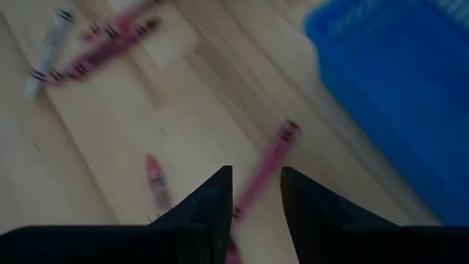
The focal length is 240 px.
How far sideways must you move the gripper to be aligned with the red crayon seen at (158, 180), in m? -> Left 0.07 metres.
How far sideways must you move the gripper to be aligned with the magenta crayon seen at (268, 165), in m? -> Right 0.01 metres.
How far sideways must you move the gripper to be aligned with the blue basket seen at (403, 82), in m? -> Right 0.10 metres.
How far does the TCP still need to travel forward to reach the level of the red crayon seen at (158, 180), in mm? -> Approx. 54 millimetres.
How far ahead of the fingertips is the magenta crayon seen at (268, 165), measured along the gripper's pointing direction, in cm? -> Approx. 5 centimetres.
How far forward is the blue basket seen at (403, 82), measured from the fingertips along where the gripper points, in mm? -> Approx. 66 millimetres.
